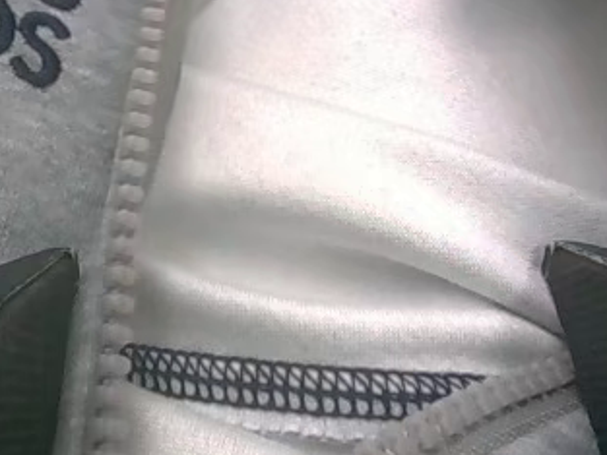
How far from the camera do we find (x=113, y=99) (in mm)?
117

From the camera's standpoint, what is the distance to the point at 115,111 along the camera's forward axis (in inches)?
4.59

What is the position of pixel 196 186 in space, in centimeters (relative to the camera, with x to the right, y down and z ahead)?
(-1.6, -0.6, 11.5)

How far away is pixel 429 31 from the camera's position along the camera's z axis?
5.22 inches

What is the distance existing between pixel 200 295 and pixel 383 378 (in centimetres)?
2.8

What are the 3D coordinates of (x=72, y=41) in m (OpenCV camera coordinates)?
(-0.036, -0.029, 0.115)

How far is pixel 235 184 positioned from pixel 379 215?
22 millimetres

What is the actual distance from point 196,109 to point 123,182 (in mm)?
19

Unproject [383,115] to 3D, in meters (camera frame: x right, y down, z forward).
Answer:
(0.013, -0.018, 0.126)

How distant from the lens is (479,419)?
9.9cm

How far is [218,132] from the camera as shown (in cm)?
12.1

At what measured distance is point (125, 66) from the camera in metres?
0.12

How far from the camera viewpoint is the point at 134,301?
0.349ft

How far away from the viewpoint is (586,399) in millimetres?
105

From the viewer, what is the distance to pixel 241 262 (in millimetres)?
115

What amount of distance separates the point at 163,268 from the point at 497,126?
0.185ft

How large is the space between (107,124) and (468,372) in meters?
0.06
